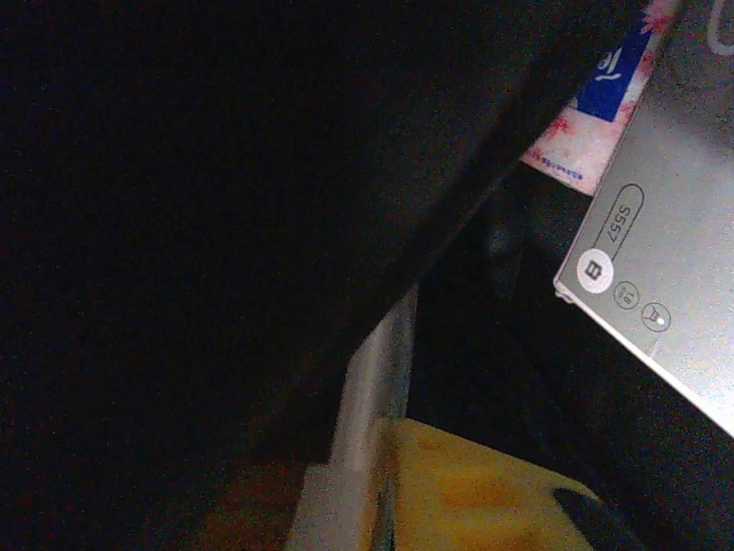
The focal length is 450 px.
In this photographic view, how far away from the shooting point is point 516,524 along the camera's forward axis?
0.06 m

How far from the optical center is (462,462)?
7.2 cm

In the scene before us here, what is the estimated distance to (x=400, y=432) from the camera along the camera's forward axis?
8.3 centimetres

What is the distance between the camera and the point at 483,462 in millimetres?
72

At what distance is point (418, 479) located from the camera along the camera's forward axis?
0.07 m

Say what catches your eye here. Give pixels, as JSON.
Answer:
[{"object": "pale grey panel", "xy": [676, 230]}, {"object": "grey printed panel", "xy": [676, 265]}]

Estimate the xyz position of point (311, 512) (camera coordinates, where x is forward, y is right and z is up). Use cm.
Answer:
(5.8, -0.7, -3.1)

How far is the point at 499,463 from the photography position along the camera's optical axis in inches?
2.82

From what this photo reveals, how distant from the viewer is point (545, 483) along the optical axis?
6.5cm

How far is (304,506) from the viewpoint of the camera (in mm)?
59
